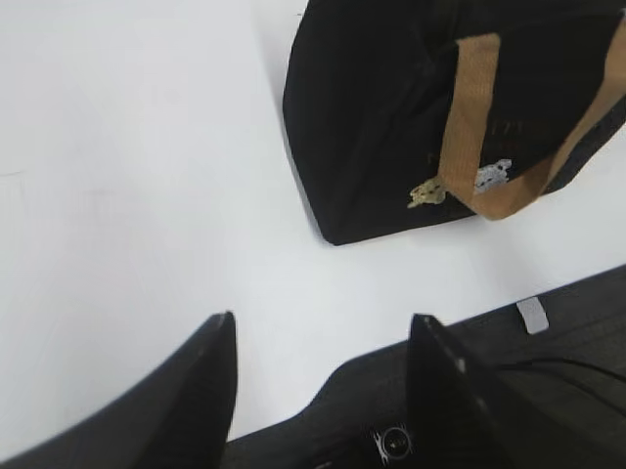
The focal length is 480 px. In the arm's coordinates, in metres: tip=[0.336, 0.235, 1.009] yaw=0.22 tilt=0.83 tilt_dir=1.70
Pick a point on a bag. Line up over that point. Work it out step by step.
Bag: at (391, 117)
Where the gripper would land: (283, 424)
Gap right in the image ≈ 0.049 m
Gap up in the image ≈ 0.153 m
Image right, in the arm's axes = (cos(yaw), sin(yaw)) = (cos(0.22), sin(0.22)) = (0.976, 0.218)
Image up, in the arm's axes = (-sin(yaw), cos(yaw)) = (-0.218, 0.976)
Move = gap right × image right + gap up × image up = 0.049 × (0.976, 0.218) + 0.153 × (-0.218, 0.976) = (0.014, 0.160) m
New position = tip + move = (0.336, 0.235) + (0.014, 0.160) = (0.350, 0.395) m
Length of the move = √(0.014² + 0.160²) = 0.161 m
Lined up before moving (within 0.02 m)? 0.161 ≥ 0.02, so no
